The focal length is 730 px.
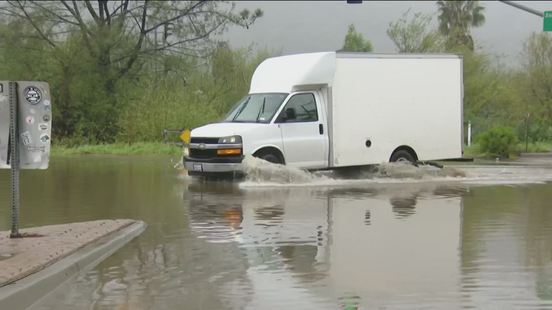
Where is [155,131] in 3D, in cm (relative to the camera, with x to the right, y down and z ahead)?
(-547, -105, 3294)

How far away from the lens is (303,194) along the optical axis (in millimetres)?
14414

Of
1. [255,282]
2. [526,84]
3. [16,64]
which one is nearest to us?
[255,282]

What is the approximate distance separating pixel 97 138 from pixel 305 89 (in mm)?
21018

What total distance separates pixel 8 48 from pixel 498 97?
24882 millimetres

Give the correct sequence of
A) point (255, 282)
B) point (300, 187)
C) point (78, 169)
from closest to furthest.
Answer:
point (255, 282)
point (300, 187)
point (78, 169)

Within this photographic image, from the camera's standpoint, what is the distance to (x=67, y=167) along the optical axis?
22625 millimetres

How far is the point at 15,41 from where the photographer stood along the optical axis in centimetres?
3400

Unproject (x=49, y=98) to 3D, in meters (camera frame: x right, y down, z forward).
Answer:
(-2.63, -0.66, 8.44)

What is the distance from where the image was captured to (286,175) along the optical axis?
629 inches

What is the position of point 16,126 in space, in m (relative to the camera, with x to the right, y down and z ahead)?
(-2.97, -0.33, 8.34)

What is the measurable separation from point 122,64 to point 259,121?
22.5m

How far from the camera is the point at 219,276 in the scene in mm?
7160

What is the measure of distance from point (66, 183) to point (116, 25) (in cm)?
2095

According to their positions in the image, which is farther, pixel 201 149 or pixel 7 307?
pixel 201 149

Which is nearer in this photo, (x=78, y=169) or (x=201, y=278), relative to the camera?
(x=201, y=278)

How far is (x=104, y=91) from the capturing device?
35594 mm

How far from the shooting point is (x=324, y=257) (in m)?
8.12

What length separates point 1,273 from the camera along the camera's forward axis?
257 inches

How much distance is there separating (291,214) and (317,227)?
49.0 inches

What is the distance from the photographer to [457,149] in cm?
1833

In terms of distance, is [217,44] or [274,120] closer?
[274,120]

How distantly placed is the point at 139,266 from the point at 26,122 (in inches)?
87.5
